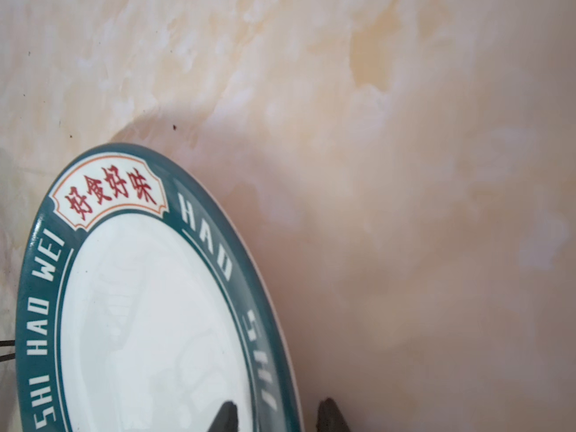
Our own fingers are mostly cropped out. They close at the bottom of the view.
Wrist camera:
how much further does the gripper need to advance to be level with the lettered-rim plate near x=120, y=178
(A) 3cm (B) 7cm
(B) 7cm
how much further does the gripper need to advance to be level with the lettered plate near x=150, y=335
(A) 5cm (B) 3cm (C) 2cm (D) 1cm
(A) 5cm
What's the gripper-frame vertical offset between the gripper's line and the lettered-rim plate near x=120, y=178?
(A) 6cm down (B) 6cm up
(B) 6cm up
Check whether the lettered plate near x=150, y=335 lies right of the TCP.
(A) Yes (B) No
(B) No
